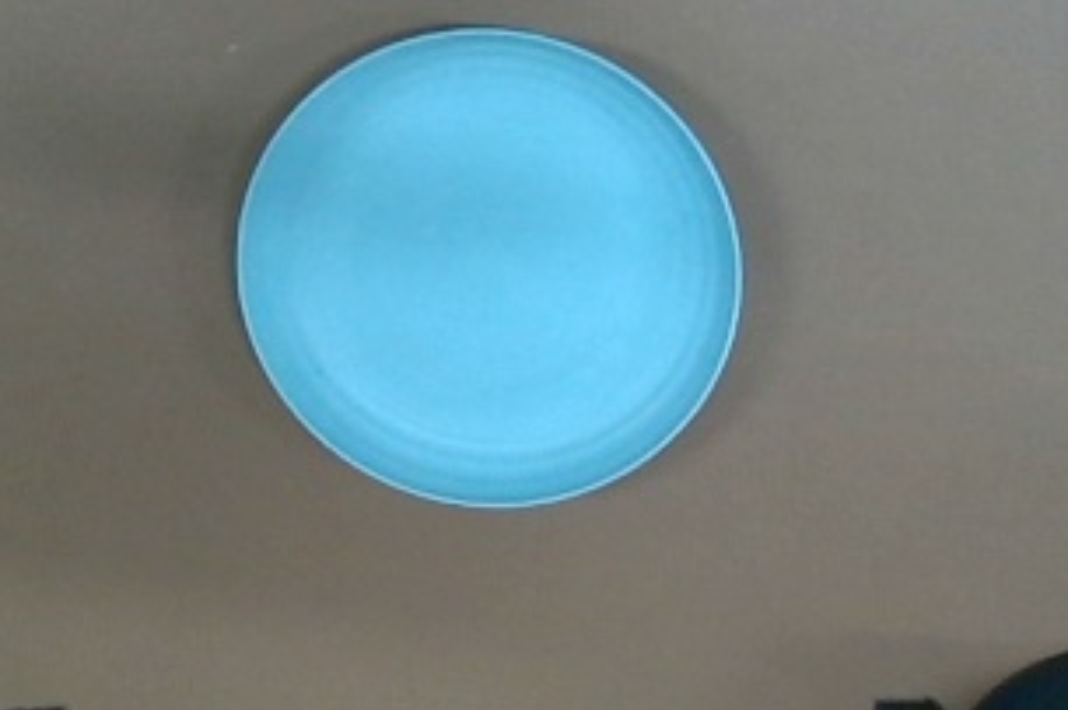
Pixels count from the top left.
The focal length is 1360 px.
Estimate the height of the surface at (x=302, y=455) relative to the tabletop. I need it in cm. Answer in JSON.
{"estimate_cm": 0.0}
